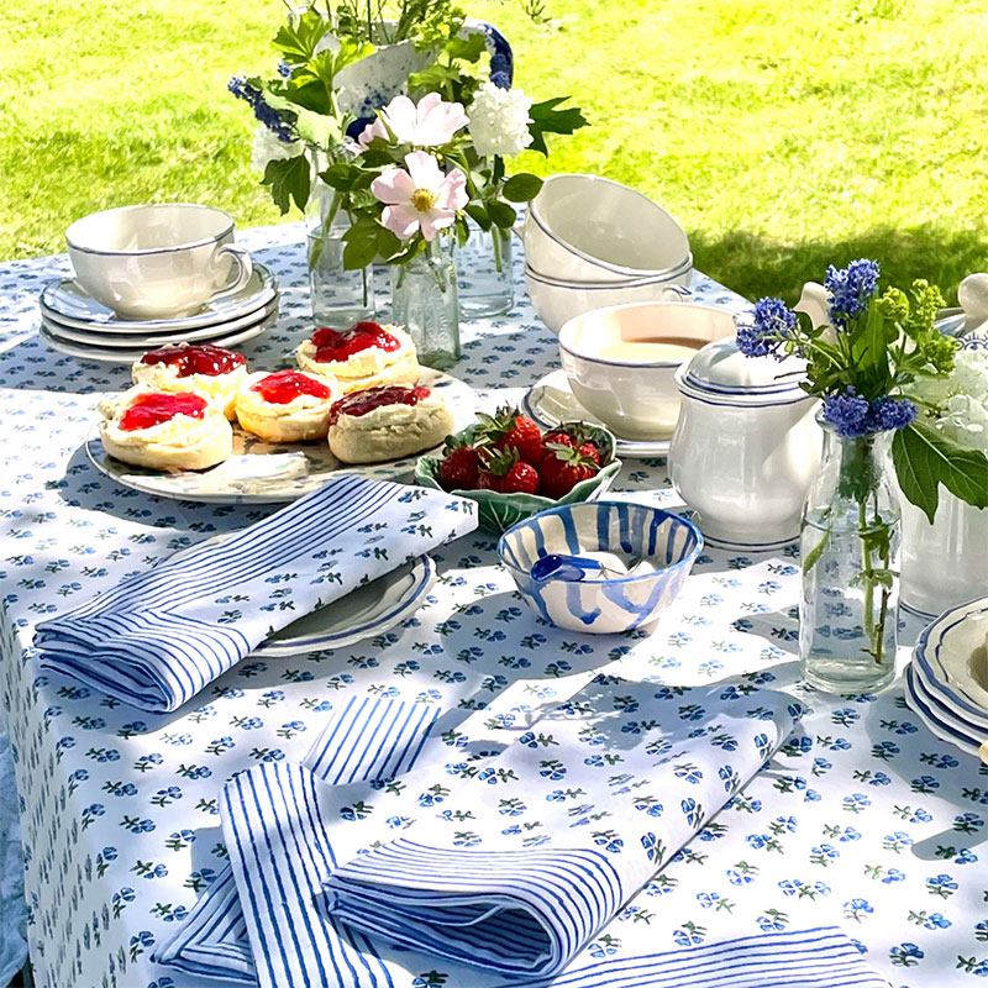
1. Would a 3.7 cm slot accommodate the white sugar bowl with lid near (744, 446) widthwise?
no
2. Test: the glass jar vase near (851, 566) width greater than 7 cm?
no
3. how big is the glass jar vase near (851, 566) lengthwise
In centimeters, please. A rough figure will do.
roughly 13 cm
4. Which of the two, the blue striped napkin near (242, 590) or the dessert plate near (271, 463), is further from the camera?
the dessert plate
5. Between the stacked plate near (143, 335) and the white sugar bowl with lid near (744, 446), what's closest to the camera?
the white sugar bowl with lid
6. Is the white sugar bowl with lid near (744, 446) the larger one, or is the stacked plate near (143, 335)?
the stacked plate
7. Along its longest axis, how long is the dessert plate near (271, 463) (centimeters)? A rough figure will do.
roughly 23 cm
